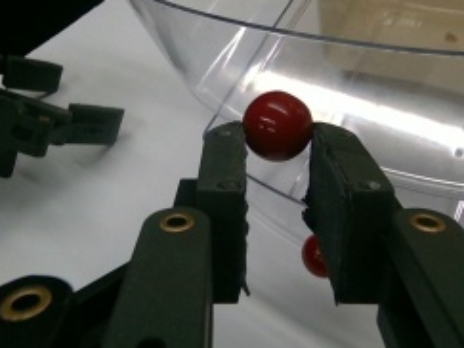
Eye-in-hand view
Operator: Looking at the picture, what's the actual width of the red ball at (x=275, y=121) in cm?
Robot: Approximately 1.9 cm.
